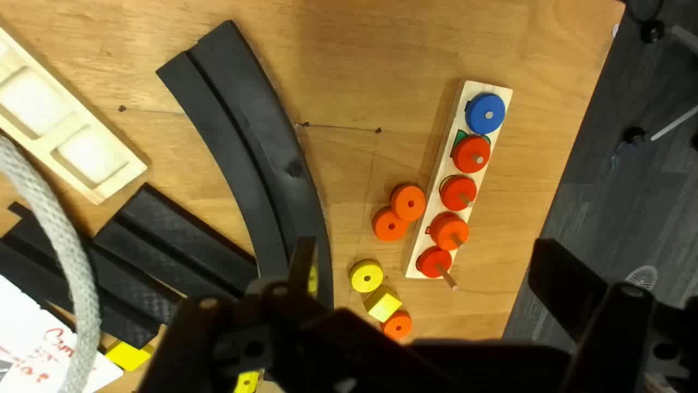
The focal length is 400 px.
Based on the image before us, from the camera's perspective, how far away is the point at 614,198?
1.735 meters

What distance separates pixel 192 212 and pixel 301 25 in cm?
18.7

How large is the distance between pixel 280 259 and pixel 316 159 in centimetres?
9.6

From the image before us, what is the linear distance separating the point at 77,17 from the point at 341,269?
1.014 feet

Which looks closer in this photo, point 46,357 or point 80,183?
point 80,183

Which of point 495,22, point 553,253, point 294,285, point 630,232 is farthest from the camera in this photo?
point 630,232

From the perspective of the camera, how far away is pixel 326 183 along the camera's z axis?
0.382 m

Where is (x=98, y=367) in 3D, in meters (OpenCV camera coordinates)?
(-0.246, 0.164, 0.391)

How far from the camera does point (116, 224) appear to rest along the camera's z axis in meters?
0.334

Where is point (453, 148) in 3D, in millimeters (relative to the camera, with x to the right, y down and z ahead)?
(100, -49, 386)

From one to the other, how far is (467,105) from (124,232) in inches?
12.71

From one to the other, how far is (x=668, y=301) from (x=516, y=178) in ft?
7.813

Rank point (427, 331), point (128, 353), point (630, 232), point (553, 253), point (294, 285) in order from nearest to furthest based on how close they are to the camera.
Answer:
point (294, 285) < point (553, 253) < point (128, 353) < point (427, 331) < point (630, 232)

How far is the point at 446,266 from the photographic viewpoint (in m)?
0.436

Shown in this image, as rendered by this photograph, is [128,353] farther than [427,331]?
No

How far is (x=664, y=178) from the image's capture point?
1761 millimetres

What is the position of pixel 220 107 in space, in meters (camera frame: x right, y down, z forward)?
(-0.096, -0.067, 0.295)

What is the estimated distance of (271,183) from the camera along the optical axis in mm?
326

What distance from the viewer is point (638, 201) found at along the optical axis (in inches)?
70.10

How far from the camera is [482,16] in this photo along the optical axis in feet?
1.156

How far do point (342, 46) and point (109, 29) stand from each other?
17.2 cm

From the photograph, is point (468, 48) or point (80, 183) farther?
point (468, 48)

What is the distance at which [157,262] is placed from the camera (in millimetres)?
358
